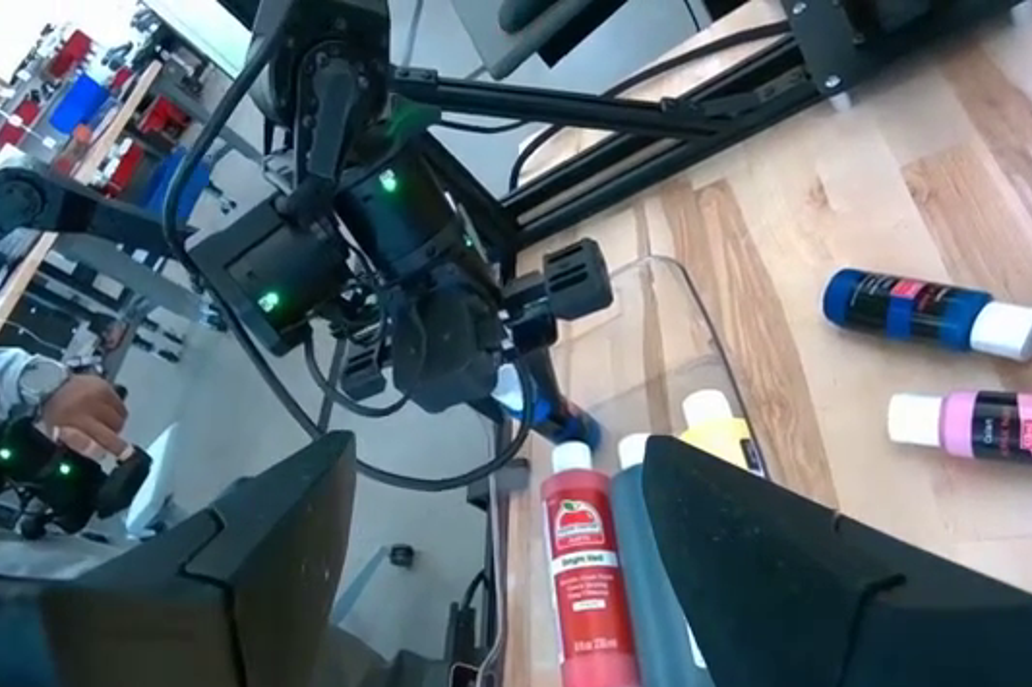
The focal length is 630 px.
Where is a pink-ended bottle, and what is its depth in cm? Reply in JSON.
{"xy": [980, 424], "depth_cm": 29.9}
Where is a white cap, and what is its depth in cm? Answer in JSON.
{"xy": [1011, 326], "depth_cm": 31.4}
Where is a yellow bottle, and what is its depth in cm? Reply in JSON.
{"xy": [719, 434], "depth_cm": 36.8}
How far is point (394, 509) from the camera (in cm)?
182.9
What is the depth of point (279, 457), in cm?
246.0
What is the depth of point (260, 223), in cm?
32.0
